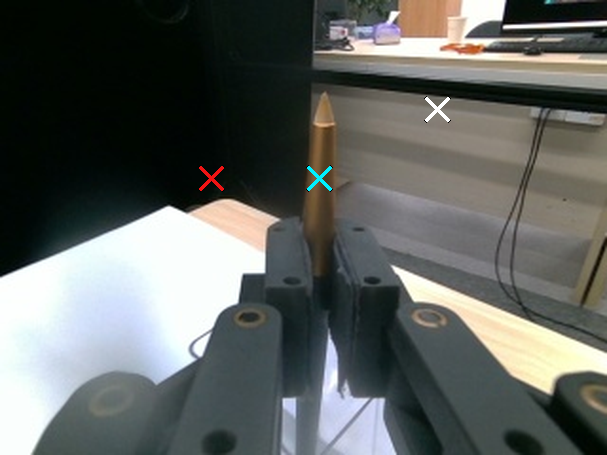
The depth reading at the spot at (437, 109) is one hundred thirty-seven centimetres.
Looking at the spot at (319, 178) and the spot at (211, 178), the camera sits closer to the spot at (319, 178).
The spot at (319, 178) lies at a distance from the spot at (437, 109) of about one hundred forty centimetres.
